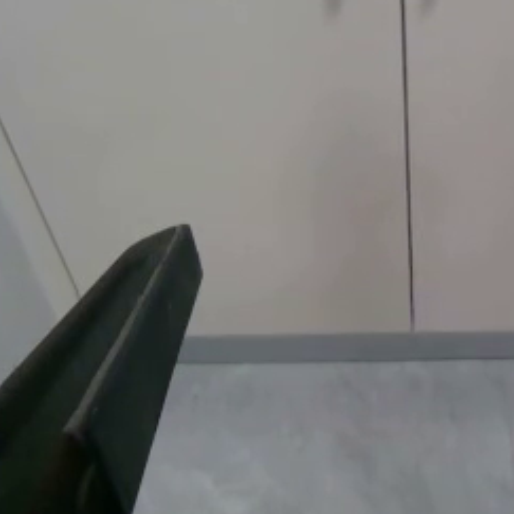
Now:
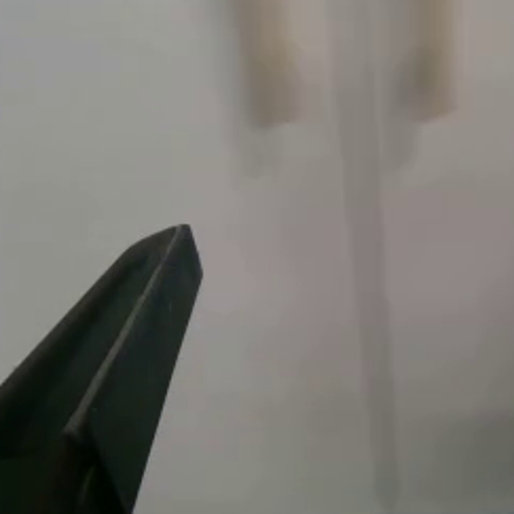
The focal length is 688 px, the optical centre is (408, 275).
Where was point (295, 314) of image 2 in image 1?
[359, 116]
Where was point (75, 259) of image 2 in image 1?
[224, 63]
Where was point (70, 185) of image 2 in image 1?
[230, 7]
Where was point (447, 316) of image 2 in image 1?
[461, 124]
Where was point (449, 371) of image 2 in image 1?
[462, 174]
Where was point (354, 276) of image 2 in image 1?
[400, 87]
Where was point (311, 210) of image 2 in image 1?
[376, 33]
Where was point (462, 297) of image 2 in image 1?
[471, 109]
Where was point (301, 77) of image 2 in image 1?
out of view
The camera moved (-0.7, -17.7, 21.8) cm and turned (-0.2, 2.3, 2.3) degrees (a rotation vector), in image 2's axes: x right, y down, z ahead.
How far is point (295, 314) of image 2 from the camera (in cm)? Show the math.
Same point in image 1: (359, 116)
Lens distortion: small
Without the rotation = (359, 116) rotated by (0.2, -2.3, -2.3) degrees = (325, 116)
Parallax in y = 116 - 314 = -198 px
Pixels from centre = 116 - 275 = -159 px
Depth = (focal length * move down - pixels from centre * move ahead) / parallax = (688 * (-17.7) - (-159) * 21.8) / (-198) = (-12177.6 - (-3466.2)) / (-198) = -8711.4 / (-198) = 44.0 cm
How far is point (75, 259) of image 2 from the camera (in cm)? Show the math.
Same point in image 1: (224, 63)
Lens distortion: small
Without the rotation = (224, 63) rotated by (0.2, -2.3, -2.3) degrees = (185, 66)
Parallax in y = 66 - 259 = -193 px
Pixels from centre = 66 - 275 = -209 px
Depth = (focal length * move down - pixels from centre * move ahead) / parallax = (688 * (-17.7) - (-209) * 21.8) / (-193) = (-12177.6 - (-4556.2)) / (-193) = -7621.4 / (-193) = 39.5 cm
